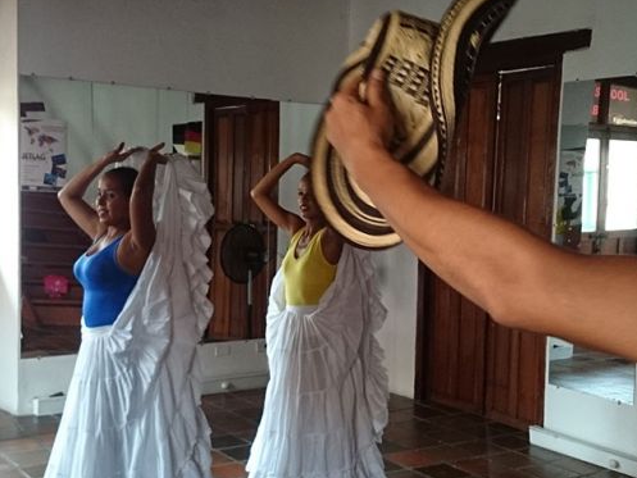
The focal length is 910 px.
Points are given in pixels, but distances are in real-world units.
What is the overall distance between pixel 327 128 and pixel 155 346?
8.31 feet

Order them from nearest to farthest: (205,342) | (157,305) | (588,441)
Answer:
(157,305) < (588,441) < (205,342)

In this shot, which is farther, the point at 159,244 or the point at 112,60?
the point at 112,60

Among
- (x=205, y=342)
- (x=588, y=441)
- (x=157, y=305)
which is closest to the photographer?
(x=157, y=305)

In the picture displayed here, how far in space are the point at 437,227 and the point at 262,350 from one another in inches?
251

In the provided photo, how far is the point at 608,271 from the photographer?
3.17ft

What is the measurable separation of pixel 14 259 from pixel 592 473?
3.89 meters

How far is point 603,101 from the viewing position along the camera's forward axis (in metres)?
5.47

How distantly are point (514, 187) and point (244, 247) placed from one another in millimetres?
2214

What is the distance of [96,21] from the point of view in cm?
624

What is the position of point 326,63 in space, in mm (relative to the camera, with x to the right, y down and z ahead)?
(60, -1432, 7456)

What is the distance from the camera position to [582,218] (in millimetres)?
5606

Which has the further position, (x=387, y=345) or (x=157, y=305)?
(x=387, y=345)

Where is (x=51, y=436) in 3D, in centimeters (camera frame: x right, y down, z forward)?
(-167, 124, 561)

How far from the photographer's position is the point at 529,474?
5156 millimetres

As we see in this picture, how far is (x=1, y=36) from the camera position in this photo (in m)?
6.10

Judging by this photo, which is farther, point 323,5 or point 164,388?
point 323,5

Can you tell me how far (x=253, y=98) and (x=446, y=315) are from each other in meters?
2.24

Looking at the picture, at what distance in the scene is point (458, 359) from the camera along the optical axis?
6645mm

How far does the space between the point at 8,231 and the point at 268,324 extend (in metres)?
2.51

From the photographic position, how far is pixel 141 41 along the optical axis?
6.45m

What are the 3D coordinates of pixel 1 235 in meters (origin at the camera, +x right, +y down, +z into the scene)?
(-2.18, -0.03, 6.18)

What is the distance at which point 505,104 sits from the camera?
6234 mm
